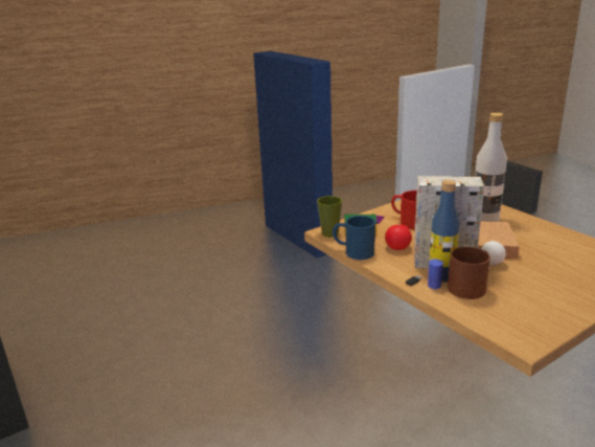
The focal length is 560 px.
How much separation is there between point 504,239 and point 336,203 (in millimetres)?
438

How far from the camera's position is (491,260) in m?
1.296

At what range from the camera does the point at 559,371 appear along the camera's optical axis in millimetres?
2228

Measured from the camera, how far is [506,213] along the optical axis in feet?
5.221

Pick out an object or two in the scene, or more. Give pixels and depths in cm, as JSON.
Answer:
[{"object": "mug", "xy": [468, 275], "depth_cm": 117.2}, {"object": "cup", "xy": [329, 214], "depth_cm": 145.9}, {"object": "bottle", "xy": [444, 227], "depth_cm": 120.7}]

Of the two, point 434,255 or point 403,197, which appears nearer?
point 434,255

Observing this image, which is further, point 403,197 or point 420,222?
point 403,197

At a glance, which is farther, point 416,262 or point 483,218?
point 483,218

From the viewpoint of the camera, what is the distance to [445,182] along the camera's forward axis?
119.1cm

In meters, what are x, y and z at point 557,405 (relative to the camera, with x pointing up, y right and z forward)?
(-0.676, 0.969, 2.057)

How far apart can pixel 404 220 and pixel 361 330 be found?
44.34 inches

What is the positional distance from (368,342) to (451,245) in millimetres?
1315

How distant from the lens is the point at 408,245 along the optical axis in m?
1.392

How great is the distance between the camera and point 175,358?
241.3cm

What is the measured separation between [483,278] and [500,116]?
46.7cm

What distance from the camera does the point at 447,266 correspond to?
4.088 feet

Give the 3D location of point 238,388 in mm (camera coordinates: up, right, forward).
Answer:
(-655, -230, 2221)

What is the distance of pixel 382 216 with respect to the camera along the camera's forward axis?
160.1cm
